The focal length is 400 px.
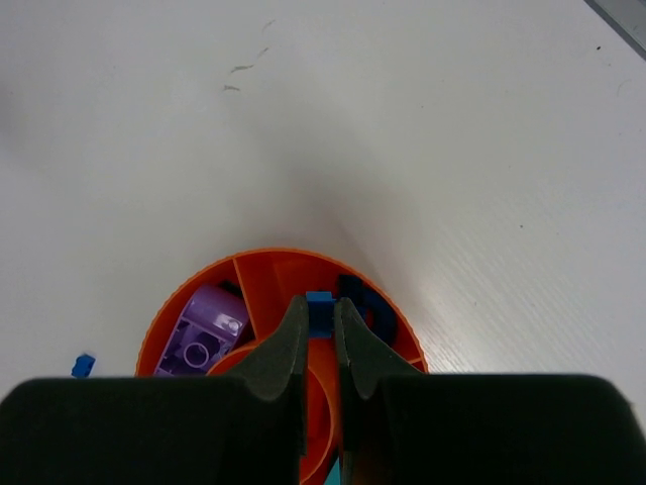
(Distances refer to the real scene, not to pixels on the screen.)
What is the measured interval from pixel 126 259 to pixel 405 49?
26.3cm

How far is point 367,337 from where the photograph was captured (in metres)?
0.102

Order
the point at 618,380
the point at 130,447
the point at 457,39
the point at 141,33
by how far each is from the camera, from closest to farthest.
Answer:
the point at 130,447, the point at 618,380, the point at 457,39, the point at 141,33

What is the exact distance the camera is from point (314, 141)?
0.293 metres

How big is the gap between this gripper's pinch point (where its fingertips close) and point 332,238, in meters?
0.141

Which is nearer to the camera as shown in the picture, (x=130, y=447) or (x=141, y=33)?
(x=130, y=447)

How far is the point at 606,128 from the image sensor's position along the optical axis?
0.268 metres

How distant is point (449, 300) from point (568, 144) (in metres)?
0.135

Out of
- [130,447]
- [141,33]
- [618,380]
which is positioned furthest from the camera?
[141,33]

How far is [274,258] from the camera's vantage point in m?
0.223

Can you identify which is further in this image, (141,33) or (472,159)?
(141,33)

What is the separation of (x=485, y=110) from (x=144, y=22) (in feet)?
0.900

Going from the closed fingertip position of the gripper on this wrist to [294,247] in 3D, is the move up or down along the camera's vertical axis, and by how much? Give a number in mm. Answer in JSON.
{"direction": "up", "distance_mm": 22}

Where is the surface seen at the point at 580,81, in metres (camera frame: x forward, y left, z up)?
(0.272, -0.174, 0.115)

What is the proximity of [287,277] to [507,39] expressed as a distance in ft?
0.749

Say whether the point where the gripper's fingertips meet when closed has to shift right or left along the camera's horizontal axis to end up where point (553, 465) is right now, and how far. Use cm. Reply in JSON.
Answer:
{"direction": "right", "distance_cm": 1.9}

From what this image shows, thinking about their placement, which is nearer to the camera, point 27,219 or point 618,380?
point 618,380

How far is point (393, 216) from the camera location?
0.927ft

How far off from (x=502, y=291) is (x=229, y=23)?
11.25 inches

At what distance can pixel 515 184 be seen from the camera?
0.898 feet

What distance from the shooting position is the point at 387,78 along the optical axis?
0.949ft

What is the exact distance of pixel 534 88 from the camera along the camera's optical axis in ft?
0.905

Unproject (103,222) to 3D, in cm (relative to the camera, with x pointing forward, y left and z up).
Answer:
(30.9, 17.8, 1.9)

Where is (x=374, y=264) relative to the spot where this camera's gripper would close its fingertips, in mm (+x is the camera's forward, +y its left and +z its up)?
(133, -34, 10)

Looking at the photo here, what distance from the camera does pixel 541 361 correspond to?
0.265 m

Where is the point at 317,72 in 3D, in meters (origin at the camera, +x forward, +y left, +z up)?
(0.296, 0.010, 0.131)

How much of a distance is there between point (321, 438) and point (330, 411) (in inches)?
0.84
